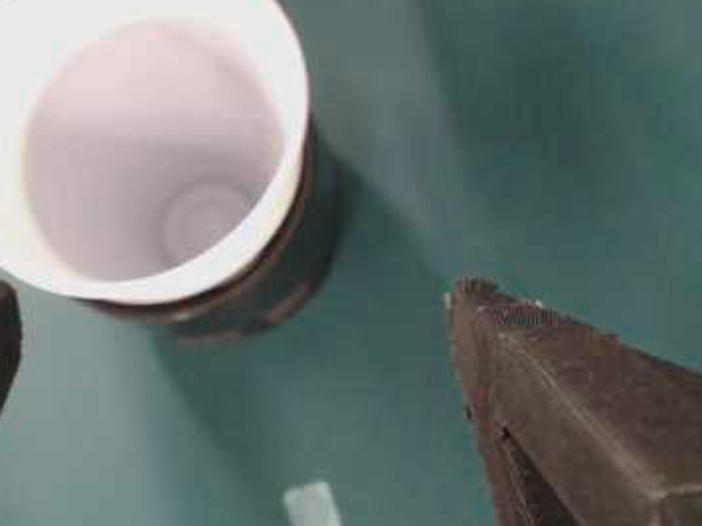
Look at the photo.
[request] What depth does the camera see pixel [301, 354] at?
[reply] 34.5 centimetres.
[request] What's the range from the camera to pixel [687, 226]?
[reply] 33.9 centimetres.
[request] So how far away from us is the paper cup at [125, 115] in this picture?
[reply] 32.1 centimetres.
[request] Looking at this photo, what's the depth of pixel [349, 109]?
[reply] 35.6 centimetres.
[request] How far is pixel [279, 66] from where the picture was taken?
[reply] 28.3 centimetres.
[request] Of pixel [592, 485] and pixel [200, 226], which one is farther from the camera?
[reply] Pixel [200, 226].
